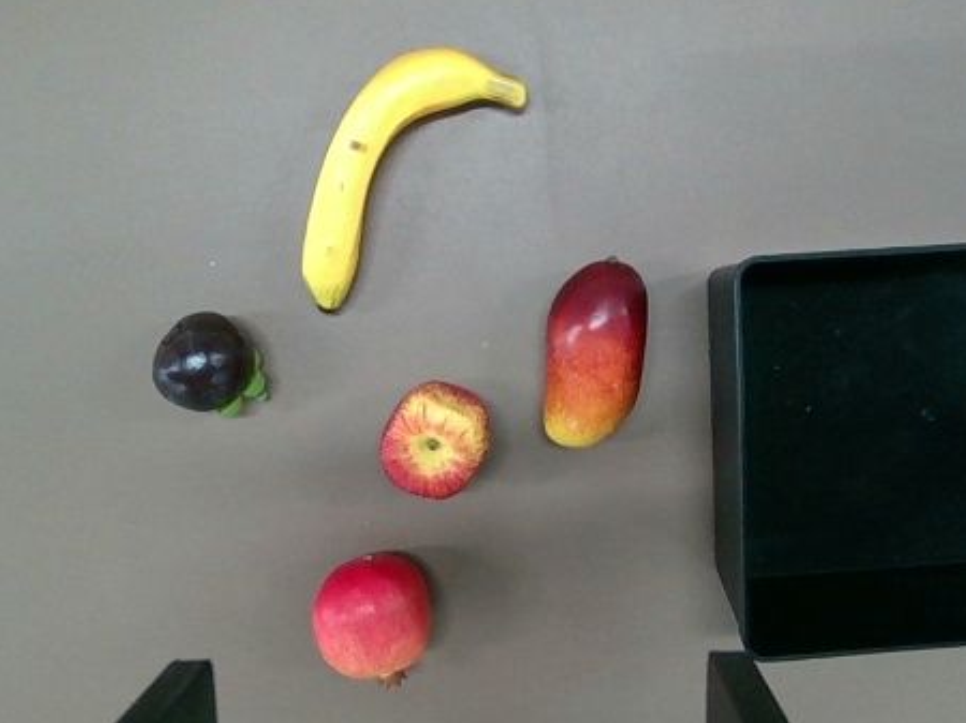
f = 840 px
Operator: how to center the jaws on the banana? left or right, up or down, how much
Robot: 4.8 cm left, 19.9 cm up
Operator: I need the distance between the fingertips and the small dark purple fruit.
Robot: about 39.5 cm
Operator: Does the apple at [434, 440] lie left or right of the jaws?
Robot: left
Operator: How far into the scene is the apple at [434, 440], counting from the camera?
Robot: about 51.0 cm
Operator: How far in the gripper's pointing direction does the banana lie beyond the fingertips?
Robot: about 35.7 cm
